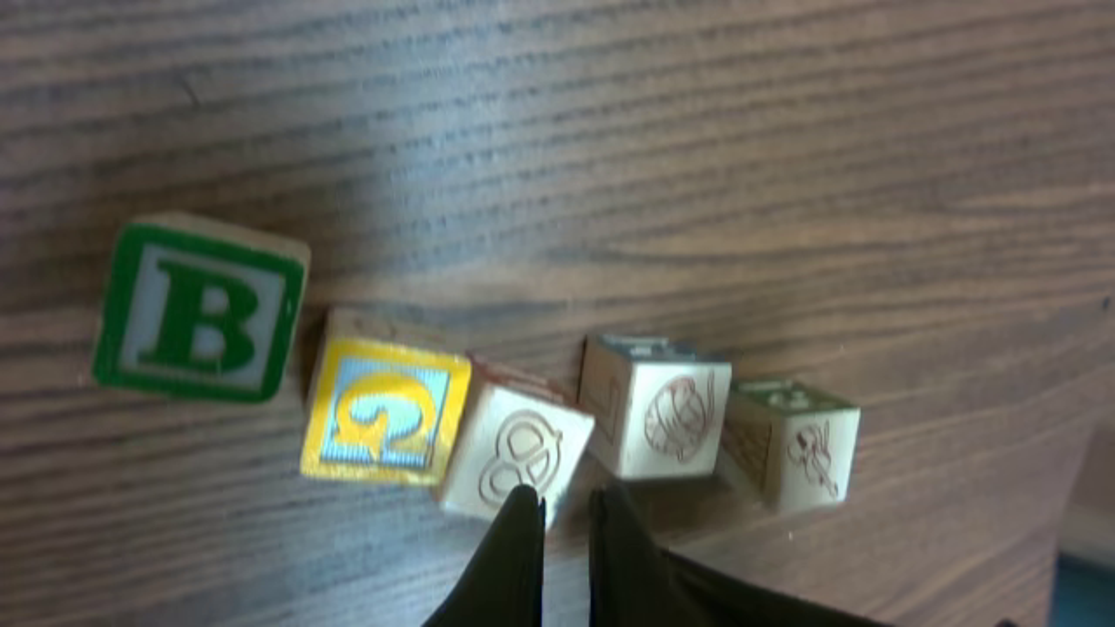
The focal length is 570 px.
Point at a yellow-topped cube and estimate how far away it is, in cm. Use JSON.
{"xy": [389, 389], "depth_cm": 11.5}
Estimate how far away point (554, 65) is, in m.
0.144
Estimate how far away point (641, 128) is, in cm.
15.6
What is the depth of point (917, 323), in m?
0.213
